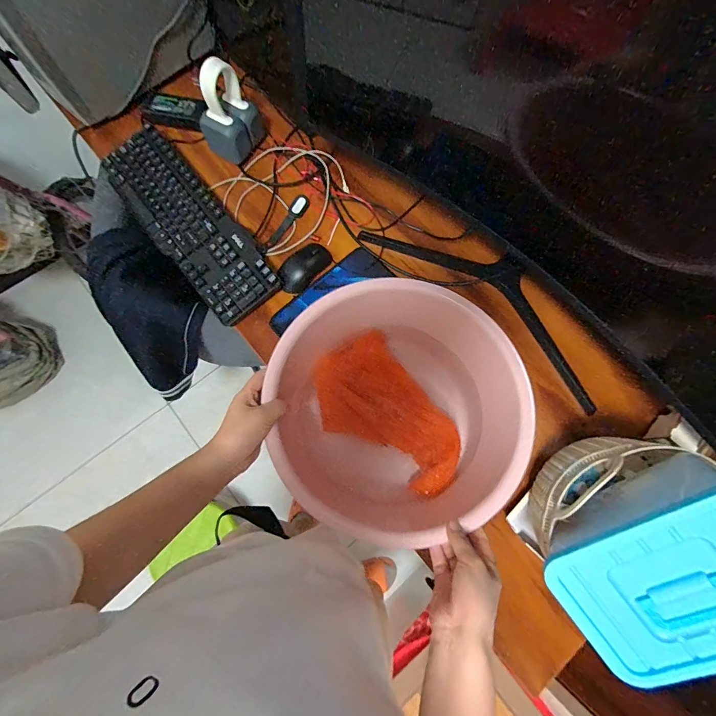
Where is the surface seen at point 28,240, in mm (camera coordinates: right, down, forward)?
(-1014, -361, 1156)

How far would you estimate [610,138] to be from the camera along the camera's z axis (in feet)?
1.99

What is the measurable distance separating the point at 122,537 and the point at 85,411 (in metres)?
1.72

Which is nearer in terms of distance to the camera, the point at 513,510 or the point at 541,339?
the point at 513,510

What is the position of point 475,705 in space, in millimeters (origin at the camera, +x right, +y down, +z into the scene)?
(97, 287, 310)

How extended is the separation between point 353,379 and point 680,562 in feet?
1.37

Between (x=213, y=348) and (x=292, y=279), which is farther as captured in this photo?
(x=213, y=348)

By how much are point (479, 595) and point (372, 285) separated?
1.255 feet

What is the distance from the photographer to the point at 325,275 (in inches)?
28.25

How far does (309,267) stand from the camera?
0.71 meters

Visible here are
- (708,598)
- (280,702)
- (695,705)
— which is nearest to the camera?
(280,702)

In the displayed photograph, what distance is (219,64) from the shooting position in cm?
64.5

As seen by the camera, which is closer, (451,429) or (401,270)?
(451,429)

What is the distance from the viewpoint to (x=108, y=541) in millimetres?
363

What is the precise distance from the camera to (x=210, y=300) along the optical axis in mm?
668

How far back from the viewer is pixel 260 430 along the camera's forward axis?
444mm

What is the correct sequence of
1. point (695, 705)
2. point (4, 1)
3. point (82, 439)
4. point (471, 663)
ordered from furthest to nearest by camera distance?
point (82, 439) → point (4, 1) → point (695, 705) → point (471, 663)

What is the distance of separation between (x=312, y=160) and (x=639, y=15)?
556 mm

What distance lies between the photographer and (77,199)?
1351 mm

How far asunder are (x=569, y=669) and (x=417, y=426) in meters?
0.39

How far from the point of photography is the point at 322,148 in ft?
2.68

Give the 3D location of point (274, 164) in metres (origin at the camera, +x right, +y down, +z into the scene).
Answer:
(-0.174, -0.405, 0.786)

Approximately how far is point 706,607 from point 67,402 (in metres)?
2.08
